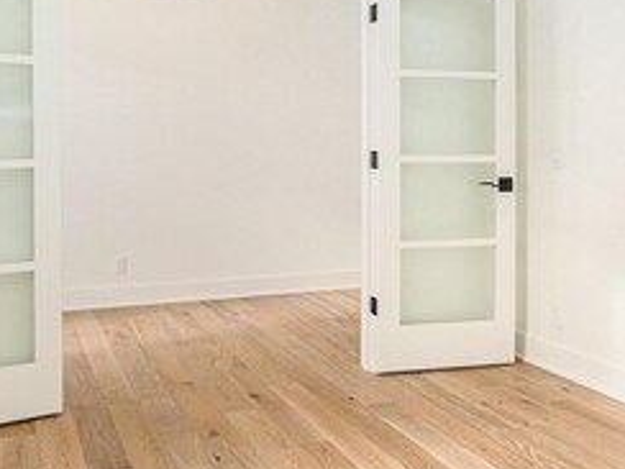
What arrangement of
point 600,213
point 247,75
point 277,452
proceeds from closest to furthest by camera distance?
point 277,452
point 600,213
point 247,75

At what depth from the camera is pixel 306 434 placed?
3.27 m

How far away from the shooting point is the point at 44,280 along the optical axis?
331 centimetres

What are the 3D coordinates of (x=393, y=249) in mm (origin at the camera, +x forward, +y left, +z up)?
(3965, -426, -61)

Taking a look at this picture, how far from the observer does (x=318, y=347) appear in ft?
15.1

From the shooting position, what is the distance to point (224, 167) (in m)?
5.88

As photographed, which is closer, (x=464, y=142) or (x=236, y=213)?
(x=464, y=142)

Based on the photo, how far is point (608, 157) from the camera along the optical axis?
3645mm

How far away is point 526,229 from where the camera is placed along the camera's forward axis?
423 centimetres

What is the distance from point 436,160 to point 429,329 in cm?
92

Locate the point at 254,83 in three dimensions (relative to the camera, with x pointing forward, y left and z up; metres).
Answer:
(5.92, 0.47, 1.26)

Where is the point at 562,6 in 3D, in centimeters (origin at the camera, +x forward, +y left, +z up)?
(382, -133, 122)

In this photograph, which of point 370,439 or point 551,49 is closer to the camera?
point 370,439

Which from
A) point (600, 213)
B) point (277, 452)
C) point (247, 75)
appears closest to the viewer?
point (277, 452)

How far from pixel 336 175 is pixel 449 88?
2.31 m

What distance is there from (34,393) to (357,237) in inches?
137

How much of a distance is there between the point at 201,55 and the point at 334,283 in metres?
2.19

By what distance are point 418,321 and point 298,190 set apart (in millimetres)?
2245

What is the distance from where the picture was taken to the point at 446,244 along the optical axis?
4.10m

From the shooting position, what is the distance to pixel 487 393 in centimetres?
379

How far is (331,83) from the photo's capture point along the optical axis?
619 centimetres

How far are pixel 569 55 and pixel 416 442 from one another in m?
2.11
